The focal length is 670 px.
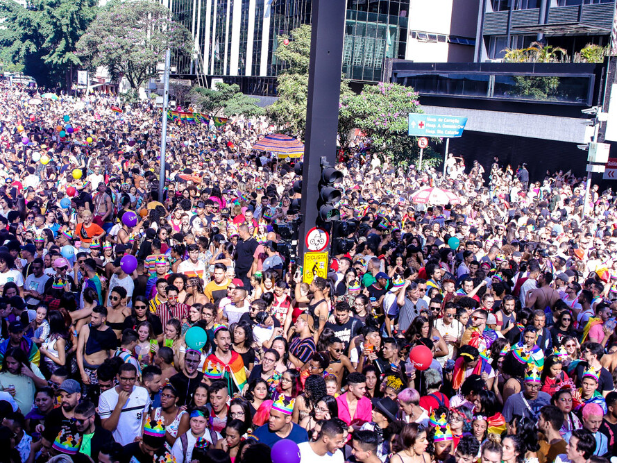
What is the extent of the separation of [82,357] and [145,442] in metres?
1.66

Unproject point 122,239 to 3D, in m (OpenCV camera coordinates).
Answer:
(-2.99, 0.13, 10.71)

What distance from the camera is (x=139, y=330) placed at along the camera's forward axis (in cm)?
669

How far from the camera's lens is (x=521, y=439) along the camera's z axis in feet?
16.6

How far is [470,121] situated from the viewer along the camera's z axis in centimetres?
3196

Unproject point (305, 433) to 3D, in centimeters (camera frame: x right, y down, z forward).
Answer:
(-3, 157, 526)

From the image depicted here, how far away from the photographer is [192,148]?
27093 mm

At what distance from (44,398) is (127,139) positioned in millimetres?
24969

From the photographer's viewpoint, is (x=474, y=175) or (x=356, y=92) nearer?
(x=474, y=175)

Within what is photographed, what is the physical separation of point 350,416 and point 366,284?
13.4ft

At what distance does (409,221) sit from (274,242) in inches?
190

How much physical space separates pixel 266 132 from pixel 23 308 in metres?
33.5

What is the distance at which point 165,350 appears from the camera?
615 cm

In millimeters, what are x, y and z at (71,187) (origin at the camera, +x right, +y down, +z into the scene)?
(-5156, -968, 14459)

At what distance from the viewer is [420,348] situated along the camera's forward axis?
6.39 meters

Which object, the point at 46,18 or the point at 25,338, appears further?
the point at 46,18

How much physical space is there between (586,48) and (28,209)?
74.6 feet

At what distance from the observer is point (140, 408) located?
545 centimetres

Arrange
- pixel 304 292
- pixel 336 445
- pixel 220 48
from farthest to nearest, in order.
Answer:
pixel 220 48 → pixel 304 292 → pixel 336 445

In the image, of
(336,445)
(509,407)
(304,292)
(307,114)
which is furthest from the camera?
(307,114)

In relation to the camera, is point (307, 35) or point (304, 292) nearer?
point (304, 292)

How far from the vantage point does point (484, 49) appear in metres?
40.1

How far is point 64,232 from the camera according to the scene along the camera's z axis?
10941 mm
